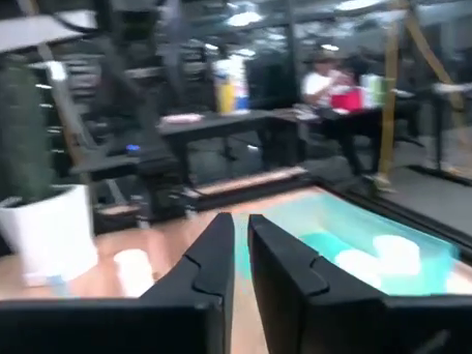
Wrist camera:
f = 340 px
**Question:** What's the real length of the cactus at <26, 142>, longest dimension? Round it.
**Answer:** 24 cm.

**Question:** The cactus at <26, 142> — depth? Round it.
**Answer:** 54 cm.

